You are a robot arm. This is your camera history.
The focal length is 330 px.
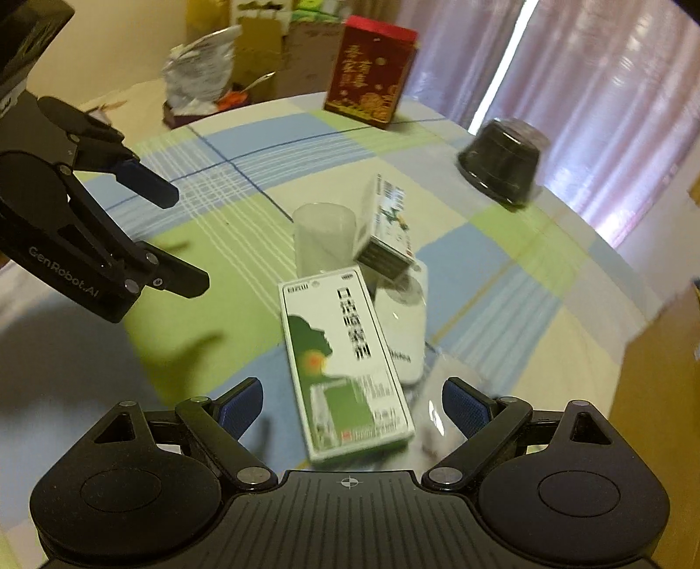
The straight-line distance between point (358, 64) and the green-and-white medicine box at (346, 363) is 421 millimeters.
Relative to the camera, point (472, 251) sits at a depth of 321 millimeters.
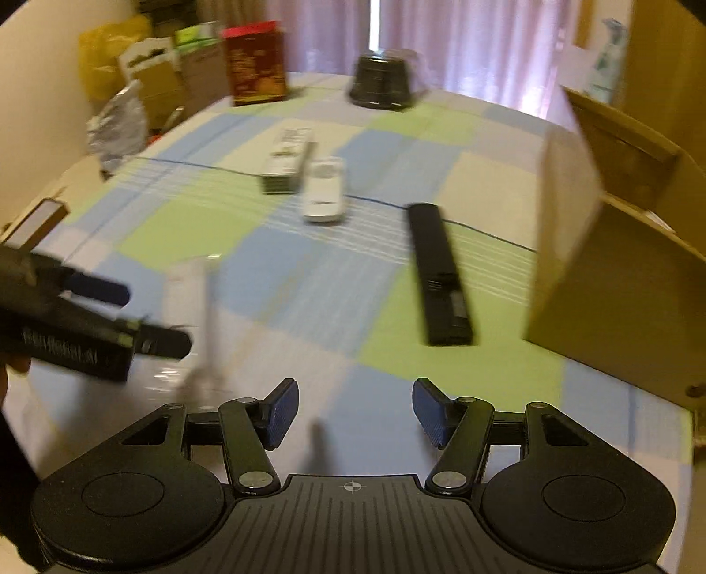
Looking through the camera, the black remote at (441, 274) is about 245 millimeters away.
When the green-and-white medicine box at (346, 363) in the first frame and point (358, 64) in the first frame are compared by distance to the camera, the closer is the green-and-white medicine box at (346, 363) in the first frame.
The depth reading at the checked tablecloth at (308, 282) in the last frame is 257 millimeters.
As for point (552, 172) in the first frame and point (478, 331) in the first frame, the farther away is point (552, 172) in the first frame.
